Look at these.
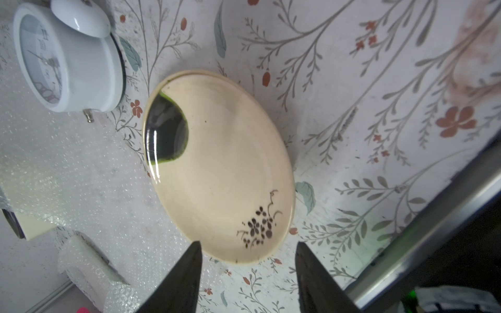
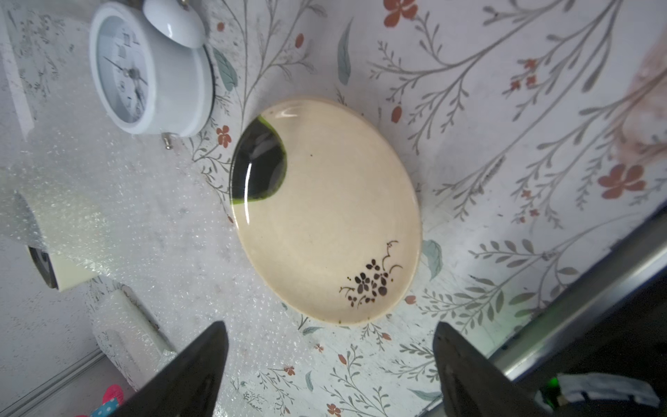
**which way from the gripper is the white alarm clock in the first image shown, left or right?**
left

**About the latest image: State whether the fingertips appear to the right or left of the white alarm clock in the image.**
right

